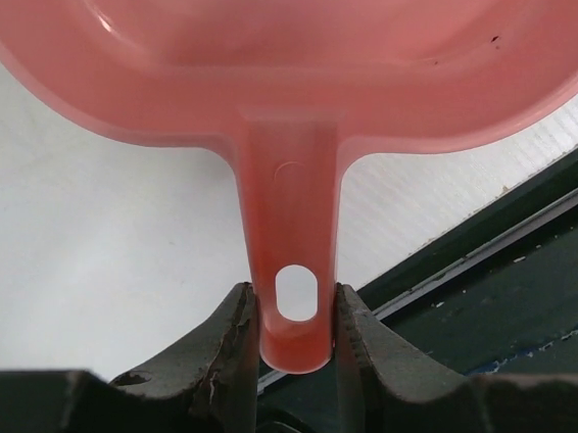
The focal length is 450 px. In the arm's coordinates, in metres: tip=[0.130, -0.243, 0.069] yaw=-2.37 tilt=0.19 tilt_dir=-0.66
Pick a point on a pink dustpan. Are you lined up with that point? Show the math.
Pink dustpan: pixel (299, 80)
Where the gripper would land: (299, 292)
Offset right in the image: about 0.000 m
Offset up in the image: about 0.066 m
Image right, in the arm's axes = (cos(yaw), sin(yaw)) = (cos(-2.37), sin(-2.37)) = (-0.717, -0.697)
Image up, in the arm's axes = (-sin(yaw), cos(yaw)) = (0.697, -0.717)
Move = offset right * image right + offset up * image up = 0.000 * (-0.717, -0.697) + 0.066 * (0.697, -0.717) = (0.046, -0.047) m
Goal = tip + move = (0.130, -0.243) + (0.046, -0.047) = (0.176, -0.290) m
Distance to move = sqrt(0.046^2 + (-0.047)^2) = 0.066 m
Lined up (within 0.02 m)? 0.066 >= 0.02, so no
